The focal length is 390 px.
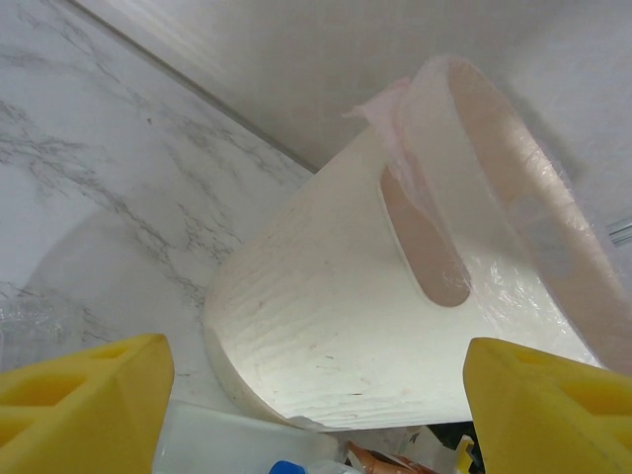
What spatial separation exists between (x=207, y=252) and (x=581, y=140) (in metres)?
0.590

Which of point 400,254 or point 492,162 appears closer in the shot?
point 400,254

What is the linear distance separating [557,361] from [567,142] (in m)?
0.660

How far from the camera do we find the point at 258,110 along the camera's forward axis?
587 millimetres

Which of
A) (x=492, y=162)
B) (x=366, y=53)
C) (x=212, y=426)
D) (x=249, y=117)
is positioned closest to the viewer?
(x=212, y=426)

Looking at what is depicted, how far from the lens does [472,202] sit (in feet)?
0.582

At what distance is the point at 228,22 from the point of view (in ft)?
1.582

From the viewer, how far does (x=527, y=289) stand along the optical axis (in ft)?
0.560

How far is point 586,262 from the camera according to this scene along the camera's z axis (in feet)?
1.140

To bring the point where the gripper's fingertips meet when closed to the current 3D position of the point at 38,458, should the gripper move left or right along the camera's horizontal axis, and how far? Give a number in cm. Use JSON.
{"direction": "left", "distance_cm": 3.9}

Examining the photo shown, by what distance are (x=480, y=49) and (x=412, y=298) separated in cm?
42.7

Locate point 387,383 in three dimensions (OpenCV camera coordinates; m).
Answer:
(0.047, 0.095, 0.247)

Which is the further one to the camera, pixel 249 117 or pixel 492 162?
pixel 249 117

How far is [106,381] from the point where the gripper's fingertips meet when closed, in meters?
0.047

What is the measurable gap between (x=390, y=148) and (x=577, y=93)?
19.00 inches

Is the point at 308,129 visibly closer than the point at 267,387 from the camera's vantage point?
No

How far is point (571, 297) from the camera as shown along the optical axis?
13.37 inches

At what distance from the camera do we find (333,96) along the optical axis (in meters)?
0.561

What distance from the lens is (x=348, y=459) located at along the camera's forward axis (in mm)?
379

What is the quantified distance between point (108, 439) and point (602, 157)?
0.775 metres

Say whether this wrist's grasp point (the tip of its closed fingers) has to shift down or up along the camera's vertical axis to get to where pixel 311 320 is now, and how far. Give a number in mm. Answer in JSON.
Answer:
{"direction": "down", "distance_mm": 28}

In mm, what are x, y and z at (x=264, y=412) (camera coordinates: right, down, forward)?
(-45, 158, 344)

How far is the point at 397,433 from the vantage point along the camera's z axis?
1.610ft

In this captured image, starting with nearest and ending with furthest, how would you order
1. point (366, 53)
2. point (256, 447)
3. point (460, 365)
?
point (460, 365) < point (256, 447) < point (366, 53)

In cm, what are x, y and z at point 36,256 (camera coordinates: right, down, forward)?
(-22.4, 1.7, 30.8)

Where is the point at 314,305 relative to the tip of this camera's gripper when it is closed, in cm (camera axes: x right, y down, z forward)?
(-0.1, 1.8, 16.6)

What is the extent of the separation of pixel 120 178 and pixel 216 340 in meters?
0.192
